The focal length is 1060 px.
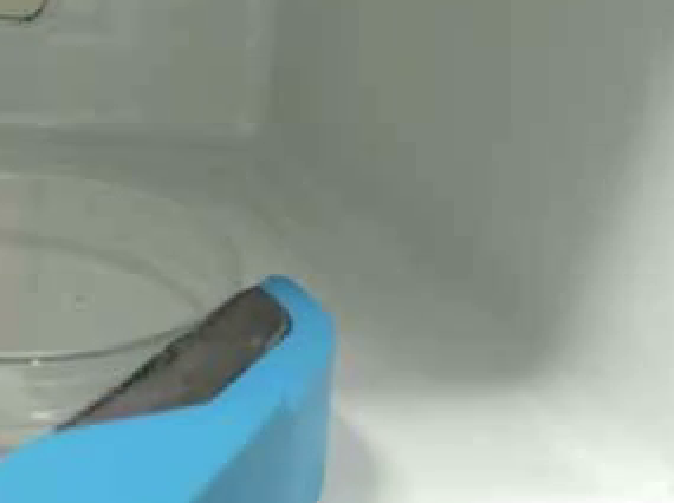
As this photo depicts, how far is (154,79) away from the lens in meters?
0.343

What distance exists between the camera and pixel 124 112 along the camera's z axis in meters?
0.344

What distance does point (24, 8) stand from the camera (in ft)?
1.066

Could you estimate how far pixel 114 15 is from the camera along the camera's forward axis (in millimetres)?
333

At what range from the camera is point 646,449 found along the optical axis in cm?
19.4

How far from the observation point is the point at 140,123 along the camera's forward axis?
0.345 meters
